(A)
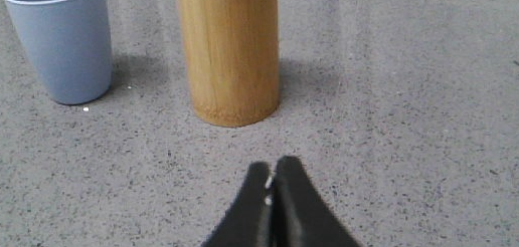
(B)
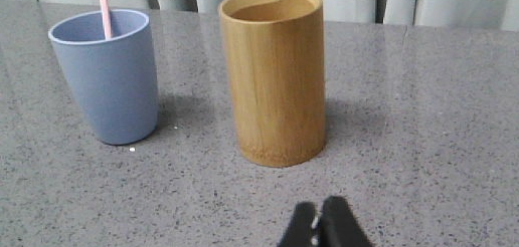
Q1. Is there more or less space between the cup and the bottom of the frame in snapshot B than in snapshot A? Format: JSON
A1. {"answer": "less"}

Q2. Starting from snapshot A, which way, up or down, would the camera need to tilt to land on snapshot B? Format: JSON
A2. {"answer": "up"}

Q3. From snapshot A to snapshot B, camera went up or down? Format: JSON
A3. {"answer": "up"}

